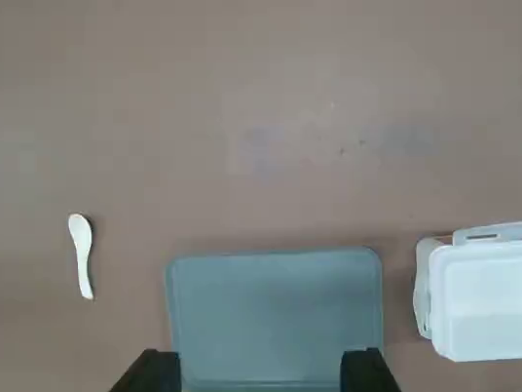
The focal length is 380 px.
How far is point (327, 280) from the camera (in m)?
0.602
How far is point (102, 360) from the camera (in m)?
0.671
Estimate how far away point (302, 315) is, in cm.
61.6
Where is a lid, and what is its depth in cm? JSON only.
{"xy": [266, 322], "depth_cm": 62.2}
